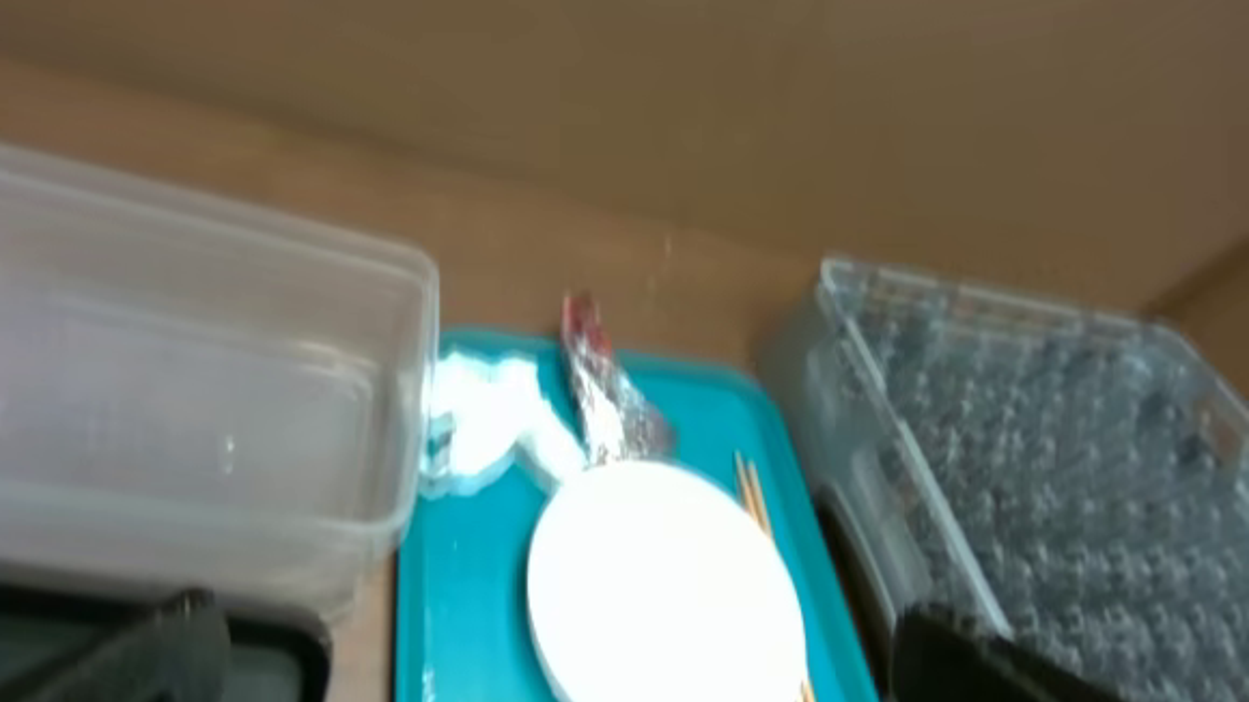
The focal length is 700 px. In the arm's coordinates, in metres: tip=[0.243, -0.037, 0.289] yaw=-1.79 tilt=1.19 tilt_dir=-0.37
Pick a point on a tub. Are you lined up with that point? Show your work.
Tub: at (128, 397)
Spot straight below the gripper: below the picture
Gap right in the picture ~ -0.155 m
Gap up in the picture ~ 0.214 m
Picture right, in the arm's axes = (cos(yaw), sin(yaw)) = (cos(-1.79), sin(-1.79)) = (-0.217, -0.976)
Picture up, in the arm's axes = (-sin(yaw), cos(yaw)) = (0.976, -0.217)
Move = gap right * picture right + gap up * picture up = -0.155 * (-0.217, -0.976) + 0.214 * (0.976, -0.217) = (0.242, 0.105) m
Target = tip + move = (0.243, -0.037) + (0.242, 0.105) = (0.485, 0.068) m
Length of the move = sqrt(0.242**2 + 0.105**2) = 0.264 m
Lined up (within 0.02 m)? 0.264 >= 0.02, so no
